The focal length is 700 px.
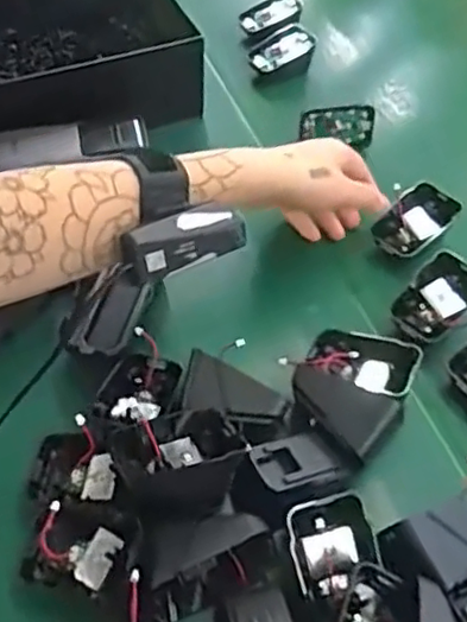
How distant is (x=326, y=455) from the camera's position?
43.5cm

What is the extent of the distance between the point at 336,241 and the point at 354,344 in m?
0.150

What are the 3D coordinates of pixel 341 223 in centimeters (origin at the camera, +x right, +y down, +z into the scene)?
(8.9, -7.5, 58.8)

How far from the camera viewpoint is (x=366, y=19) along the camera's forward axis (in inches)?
50.57

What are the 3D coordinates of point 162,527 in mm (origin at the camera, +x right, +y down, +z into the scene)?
(-39, 113, 382)

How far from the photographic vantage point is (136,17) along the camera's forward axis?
0.738m

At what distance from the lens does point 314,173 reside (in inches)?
19.21

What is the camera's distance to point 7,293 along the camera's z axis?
377 millimetres

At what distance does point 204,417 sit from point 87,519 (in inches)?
3.40

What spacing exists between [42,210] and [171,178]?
9.1 cm

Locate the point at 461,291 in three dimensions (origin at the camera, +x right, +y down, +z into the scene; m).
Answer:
(0.164, -0.016, 0.524)

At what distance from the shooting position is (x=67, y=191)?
380 millimetres

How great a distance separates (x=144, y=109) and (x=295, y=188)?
23.6cm

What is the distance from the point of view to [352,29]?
4.300 feet

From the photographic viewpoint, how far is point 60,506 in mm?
392

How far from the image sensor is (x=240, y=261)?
22.13 inches

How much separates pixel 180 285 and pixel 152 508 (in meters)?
0.195

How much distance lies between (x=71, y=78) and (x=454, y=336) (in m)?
0.375
